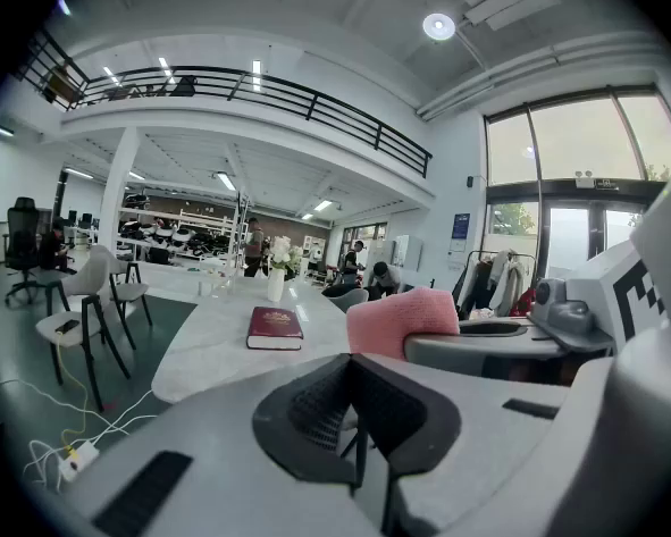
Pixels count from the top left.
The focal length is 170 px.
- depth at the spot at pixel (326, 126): 240.4 centimetres
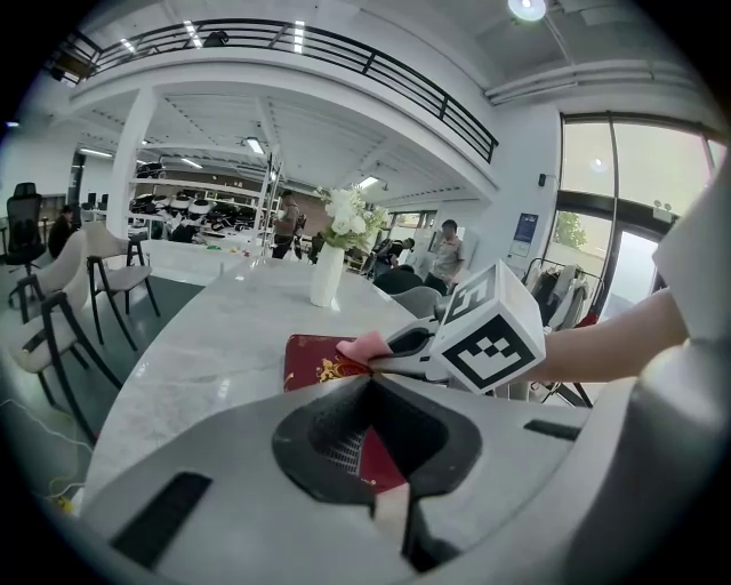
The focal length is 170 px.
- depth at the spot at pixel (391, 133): 170.6 centimetres
